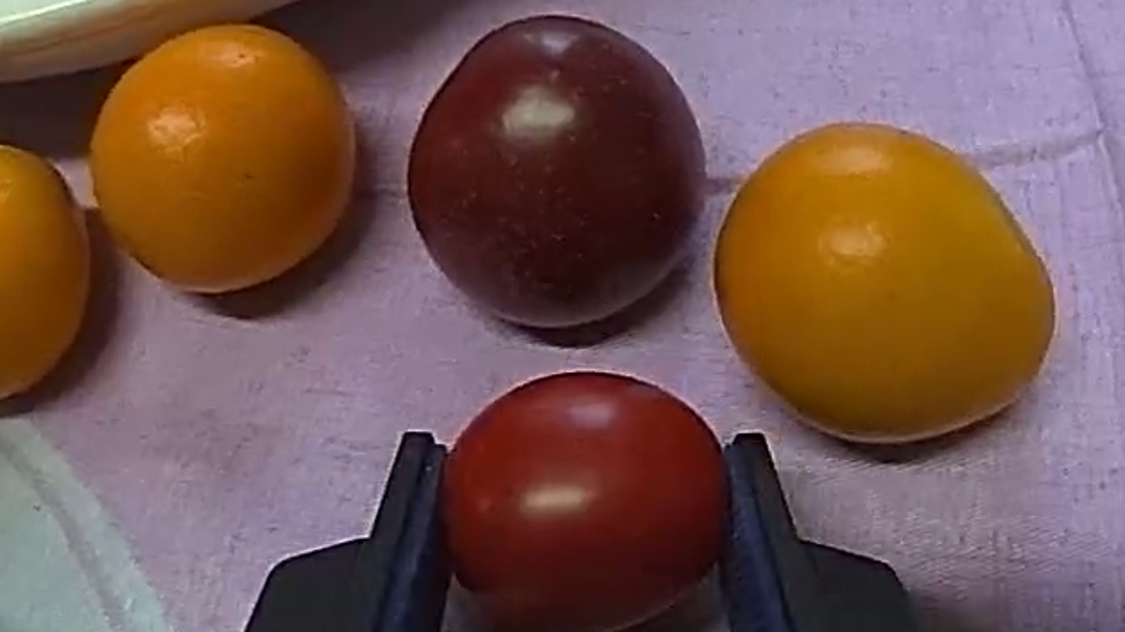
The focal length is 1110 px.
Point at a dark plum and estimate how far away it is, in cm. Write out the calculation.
Position in the image: (556, 170)
Opposite edges: (467, 48), (646, 301)
Apparent span = √((646 - 467)² + (301 - 48)²) = 310 px
True span ≈ 3.9 cm
Distance = focal length · true span / apparent span = 1110 · 3.9 / 310 = 14.0 cm
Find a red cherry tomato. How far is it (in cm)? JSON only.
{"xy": [586, 502], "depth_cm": 10.7}
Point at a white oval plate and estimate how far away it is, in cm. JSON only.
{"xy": [9, 27], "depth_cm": 14.9}
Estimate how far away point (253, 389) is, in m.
0.149
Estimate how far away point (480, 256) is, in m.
0.134
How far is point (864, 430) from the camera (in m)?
0.120
